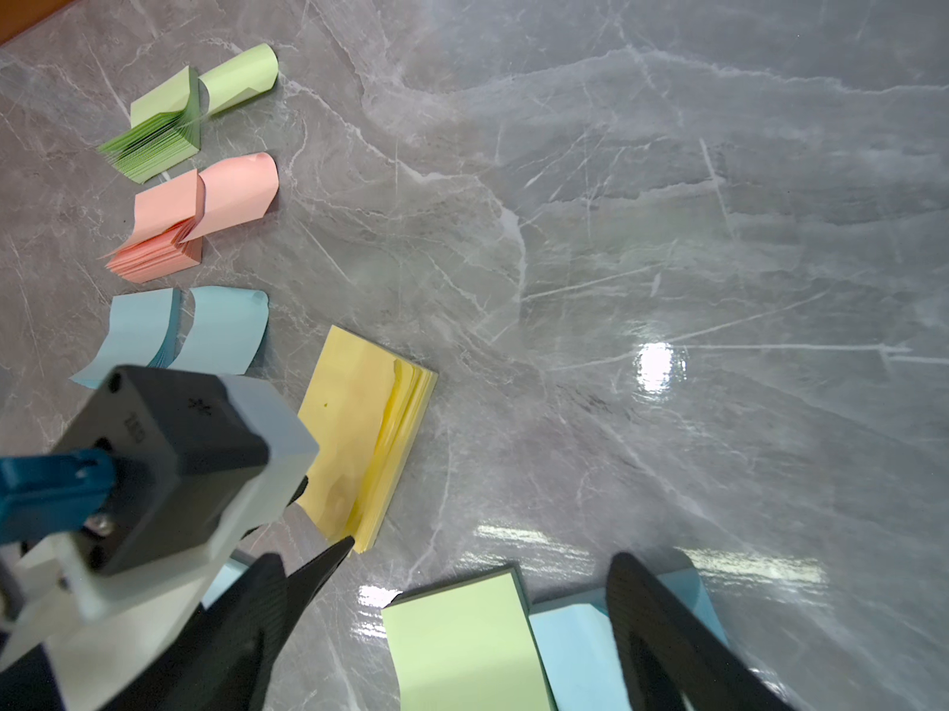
The forward distance from the fingertips along the approach axis to the blue page located at x=231, y=312 is 21.1 centimetres.
The forward distance from the fingertips along the approach axis to the green page located at x=460, y=638 is 5.6 centimetres.
The forward distance from the fingertips along the approach axis to the pink page located at x=242, y=181 is 26.5 centimetres.
The side offset from the fingertips to the blue page located at x=231, y=312 works out to 16.2 centimetres left.
